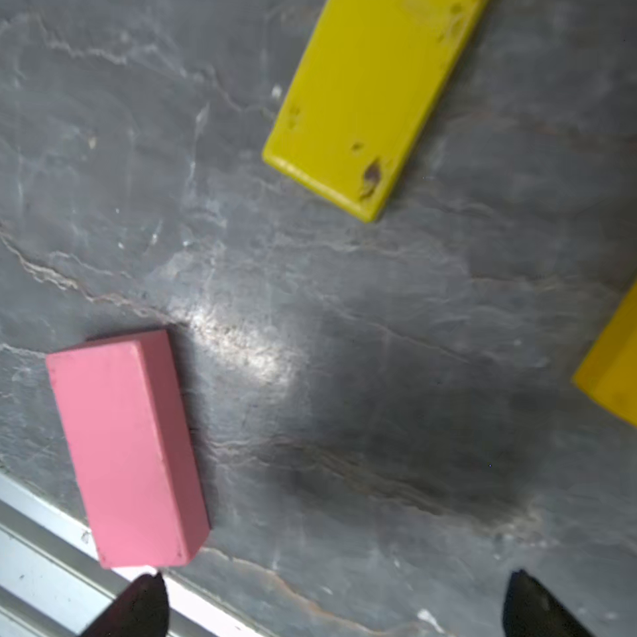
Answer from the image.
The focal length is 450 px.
To center the gripper on the matte pink block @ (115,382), go left or right?

Left.

how far till the fingertips are even with the matte pink block
Answer in inches.

Roughly 1.4 inches.

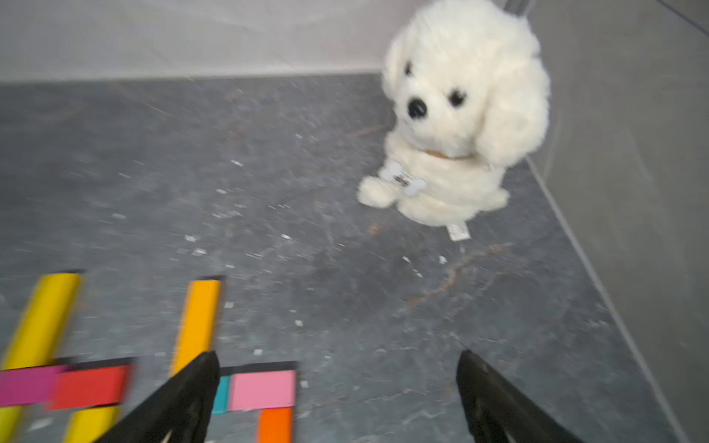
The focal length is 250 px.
To center the gripper on the white plush dog, go left or right?

Right.

how far till the fingertips are even with the white plush dog
Answer in inches.

Roughly 7.0 inches.

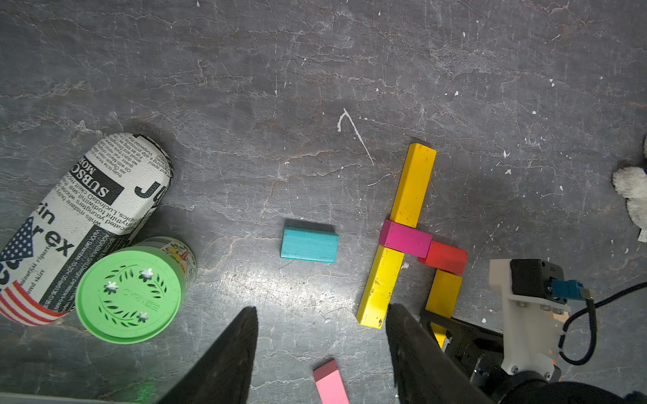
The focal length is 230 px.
To center the gripper on the short yellow block @ (387,263), go left or right?

Right.

how far till the fingertips are even with the red block @ (445,257)
Answer in inches.

Roughly 6.2 inches.

